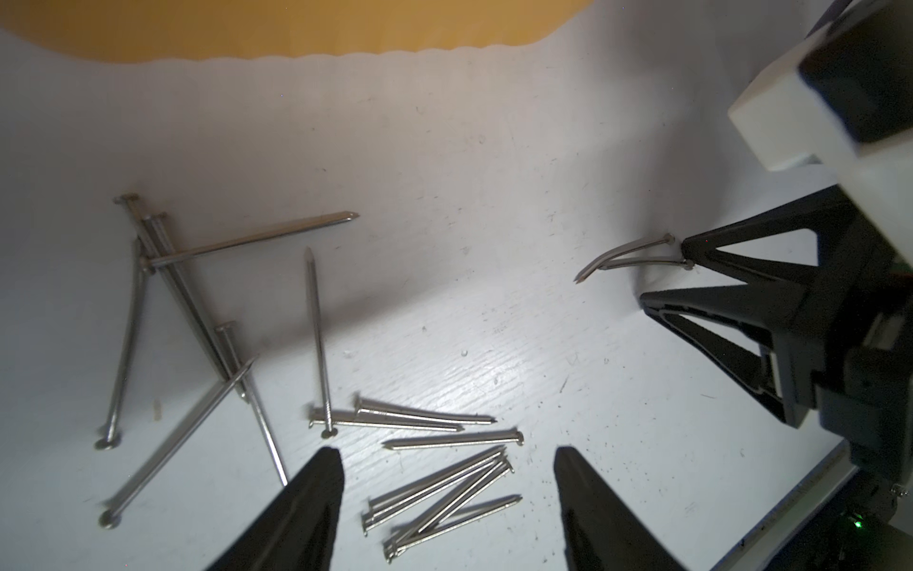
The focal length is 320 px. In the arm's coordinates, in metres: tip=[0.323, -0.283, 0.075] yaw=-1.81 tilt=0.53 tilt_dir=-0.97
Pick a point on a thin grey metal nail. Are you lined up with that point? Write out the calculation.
Thin grey metal nail: pixel (109, 520)
Going straight down, the gripper lands at: (406, 383)
Offset right in the picture ≈ -0.110 m
Offset up in the picture ≈ -0.033 m
Picture right, in the arm's axes = (cos(yaw), sin(yaw)) = (cos(-1.81), sin(-1.81)) = (-0.237, -0.972)
Picture up, in the arm's axes = (-sin(yaw), cos(yaw)) = (0.972, -0.237)
Move = offset right × picture right + offset up × picture up = -0.110 × (-0.237, -0.972) + (-0.033) × (0.972, -0.237) = (-0.006, 0.115) m
Target = tip + move = (0.323, -0.283) + (-0.006, 0.115) = (0.317, -0.168) m
Length of the move = √((-0.006)² + 0.115²) = 0.115 m
Lined up (within 0.02 m)? 0.115 ≥ 0.02, so no
